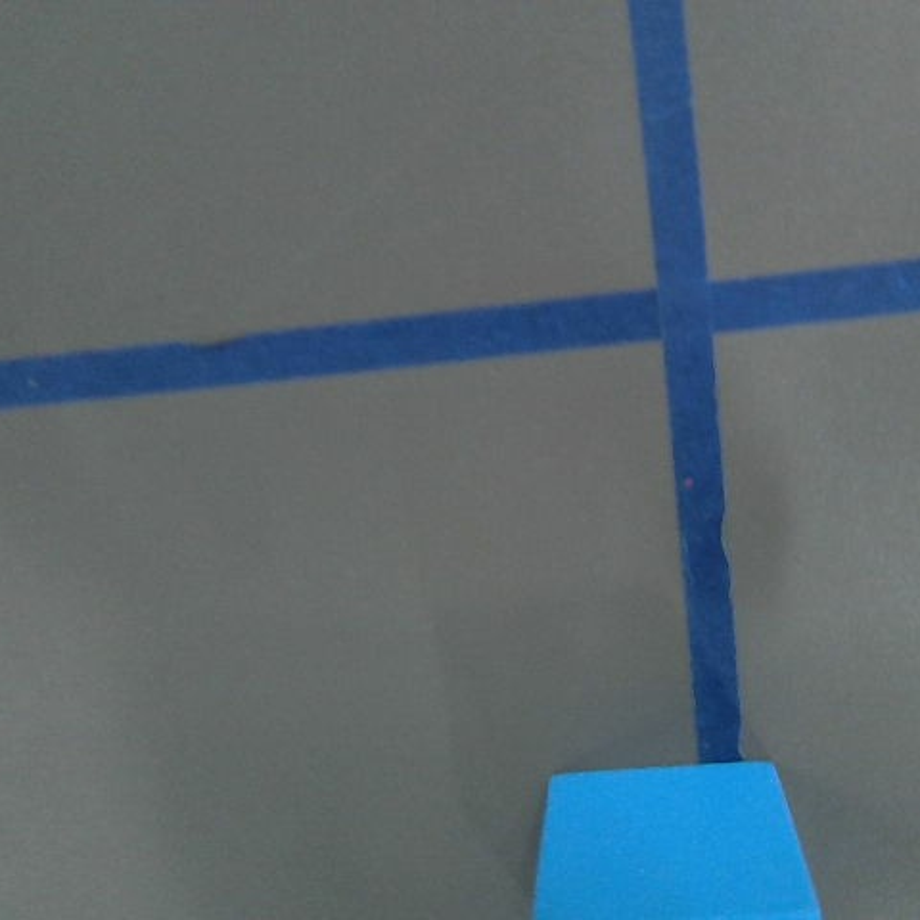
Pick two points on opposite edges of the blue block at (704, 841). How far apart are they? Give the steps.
True size ≈ 4.7 cm
Edges: (543, 841), (798, 841)
Apparent size = 798 - 543 = 255 px
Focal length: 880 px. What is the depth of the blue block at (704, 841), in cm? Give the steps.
Distance from the camera = focal length * true size / apparent size = 880 * 4.7 / 255 = 16.2 cm
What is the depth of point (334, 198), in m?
0.173
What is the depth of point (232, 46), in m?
0.168
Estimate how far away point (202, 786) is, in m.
0.203
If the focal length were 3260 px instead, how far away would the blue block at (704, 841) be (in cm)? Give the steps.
Distance from the camera = focal length * true size / apparent size = 3260 * 4.7 / 255 = 60.1 cm
